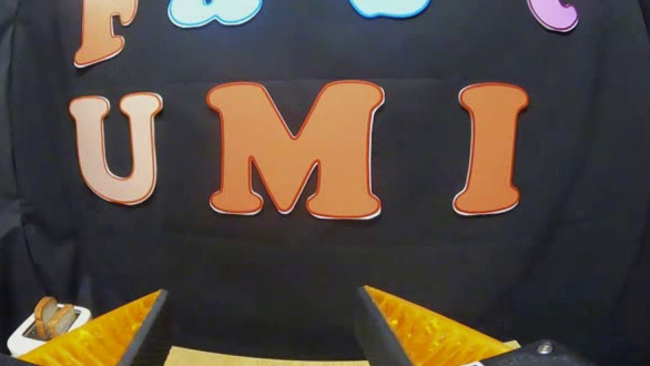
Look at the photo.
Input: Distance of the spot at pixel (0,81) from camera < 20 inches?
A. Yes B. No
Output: B. No
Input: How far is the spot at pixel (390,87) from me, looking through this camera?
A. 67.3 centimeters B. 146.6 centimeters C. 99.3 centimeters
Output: A. 67.3 centimeters
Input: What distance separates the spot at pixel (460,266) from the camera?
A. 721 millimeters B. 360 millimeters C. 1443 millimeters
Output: A. 721 millimeters
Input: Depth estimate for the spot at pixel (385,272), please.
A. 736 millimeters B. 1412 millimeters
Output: A. 736 millimeters
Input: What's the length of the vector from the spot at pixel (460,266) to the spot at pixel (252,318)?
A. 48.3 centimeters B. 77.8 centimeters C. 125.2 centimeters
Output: A. 48.3 centimeters
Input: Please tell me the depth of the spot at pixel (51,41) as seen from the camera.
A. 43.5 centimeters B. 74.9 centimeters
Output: B. 74.9 centimeters
